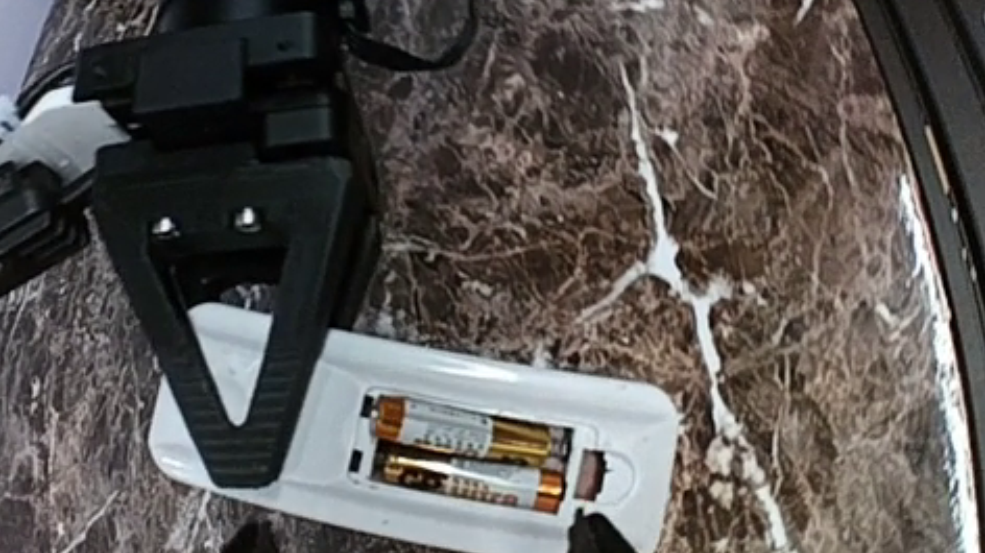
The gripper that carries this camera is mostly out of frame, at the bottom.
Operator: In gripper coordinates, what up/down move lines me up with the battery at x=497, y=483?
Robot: down: 4.3 cm
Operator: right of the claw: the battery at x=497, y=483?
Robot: yes
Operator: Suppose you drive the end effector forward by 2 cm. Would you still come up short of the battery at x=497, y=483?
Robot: yes
